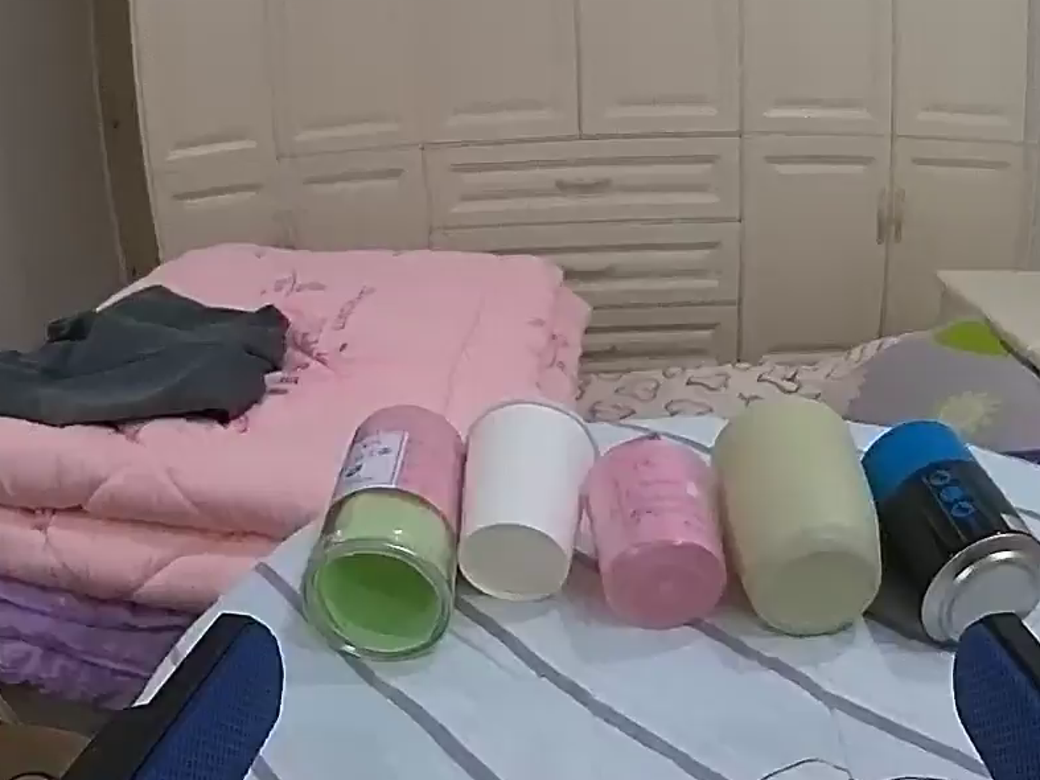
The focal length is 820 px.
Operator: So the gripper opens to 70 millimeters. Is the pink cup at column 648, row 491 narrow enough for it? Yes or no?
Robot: yes
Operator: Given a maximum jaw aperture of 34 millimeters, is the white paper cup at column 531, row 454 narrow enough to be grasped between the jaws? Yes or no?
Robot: no
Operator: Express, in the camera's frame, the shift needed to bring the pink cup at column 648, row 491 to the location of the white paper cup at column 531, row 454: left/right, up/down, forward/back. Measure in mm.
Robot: left 55 millimeters; up 14 millimeters; forward 34 millimeters
